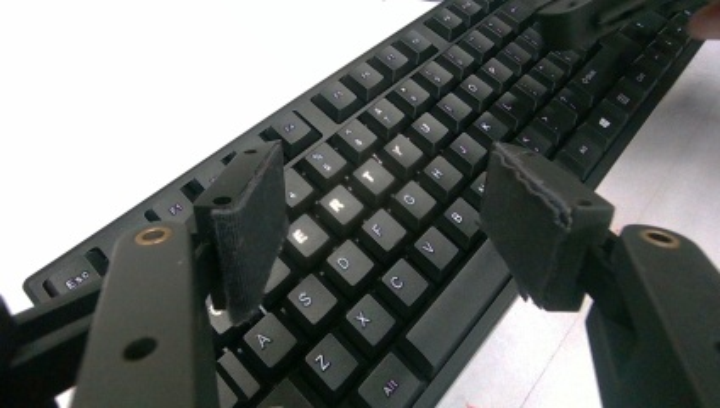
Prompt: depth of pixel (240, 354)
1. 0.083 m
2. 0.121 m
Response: 2

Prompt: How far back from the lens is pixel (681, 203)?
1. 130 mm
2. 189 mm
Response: 2

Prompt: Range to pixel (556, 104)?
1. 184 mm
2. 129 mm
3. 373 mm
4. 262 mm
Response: 1

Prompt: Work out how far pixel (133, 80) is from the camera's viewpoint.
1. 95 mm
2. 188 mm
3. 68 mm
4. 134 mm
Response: 2

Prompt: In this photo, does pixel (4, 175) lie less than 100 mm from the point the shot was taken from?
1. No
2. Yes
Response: 1

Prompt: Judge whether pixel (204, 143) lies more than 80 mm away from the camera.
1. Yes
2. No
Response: 1

